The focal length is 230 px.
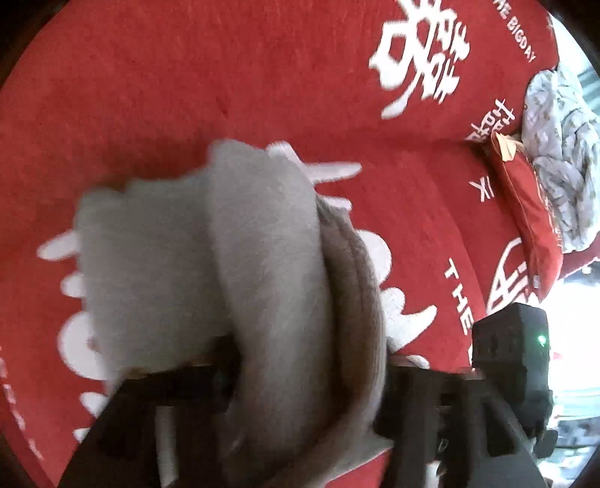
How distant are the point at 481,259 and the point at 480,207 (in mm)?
117

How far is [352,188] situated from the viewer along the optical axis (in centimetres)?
24.5

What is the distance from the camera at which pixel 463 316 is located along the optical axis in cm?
25.0

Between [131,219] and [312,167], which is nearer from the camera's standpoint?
[131,219]

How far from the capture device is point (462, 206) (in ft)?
1.11

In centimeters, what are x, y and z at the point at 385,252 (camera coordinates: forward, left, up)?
(23.2, -8.7, 0.3)

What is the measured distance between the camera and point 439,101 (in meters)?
0.21

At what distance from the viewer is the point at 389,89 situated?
0.17m

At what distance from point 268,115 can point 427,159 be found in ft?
0.98

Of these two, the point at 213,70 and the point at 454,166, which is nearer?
the point at 213,70

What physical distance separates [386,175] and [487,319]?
0.689ft

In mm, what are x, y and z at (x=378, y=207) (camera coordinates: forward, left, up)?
(248, -86, 54)

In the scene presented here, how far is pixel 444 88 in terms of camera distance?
187 mm

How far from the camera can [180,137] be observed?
0.14 meters

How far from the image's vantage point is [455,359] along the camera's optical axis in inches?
8.99

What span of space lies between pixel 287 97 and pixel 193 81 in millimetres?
72

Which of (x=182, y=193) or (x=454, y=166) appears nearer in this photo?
(x=182, y=193)
